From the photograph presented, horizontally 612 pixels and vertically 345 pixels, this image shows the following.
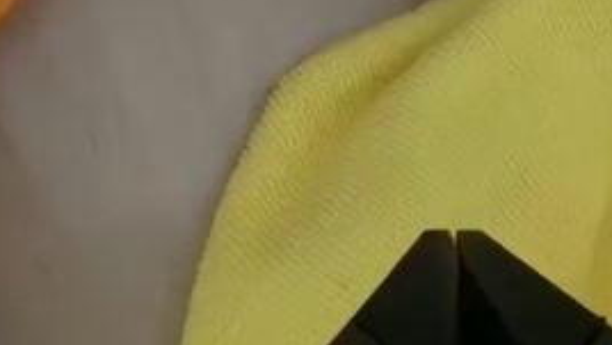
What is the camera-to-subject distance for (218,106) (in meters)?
0.186

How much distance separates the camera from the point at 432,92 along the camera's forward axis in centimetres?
17.5

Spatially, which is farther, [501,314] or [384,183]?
[384,183]

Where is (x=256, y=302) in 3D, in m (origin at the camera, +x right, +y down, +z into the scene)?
(-0.010, 0.029, 0.167)

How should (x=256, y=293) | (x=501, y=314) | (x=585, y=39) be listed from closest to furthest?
1. (x=501, y=314)
2. (x=256, y=293)
3. (x=585, y=39)

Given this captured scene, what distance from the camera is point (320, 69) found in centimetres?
18.7

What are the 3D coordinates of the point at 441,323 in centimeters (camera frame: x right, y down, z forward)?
(1.4, 1.5, 7.4)

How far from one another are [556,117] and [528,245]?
34 mm

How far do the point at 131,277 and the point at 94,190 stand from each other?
0.022m

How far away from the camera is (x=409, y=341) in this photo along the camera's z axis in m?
0.070

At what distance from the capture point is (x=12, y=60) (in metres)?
0.169

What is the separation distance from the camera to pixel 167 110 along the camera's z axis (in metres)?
0.181

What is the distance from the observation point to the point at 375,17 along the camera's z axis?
8.00 inches

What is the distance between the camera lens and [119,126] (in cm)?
17.7

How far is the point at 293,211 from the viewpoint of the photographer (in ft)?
0.565

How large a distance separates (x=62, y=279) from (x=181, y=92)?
50 millimetres

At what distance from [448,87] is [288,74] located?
0.139 ft

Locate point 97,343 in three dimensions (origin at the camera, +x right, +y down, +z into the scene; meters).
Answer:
(-0.046, 0.038, 0.174)

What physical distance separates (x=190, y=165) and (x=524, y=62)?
8.6cm

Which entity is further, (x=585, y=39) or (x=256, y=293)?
(x=585, y=39)

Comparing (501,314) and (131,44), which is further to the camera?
(131,44)

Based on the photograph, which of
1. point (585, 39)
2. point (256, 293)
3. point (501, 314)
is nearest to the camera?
point (501, 314)
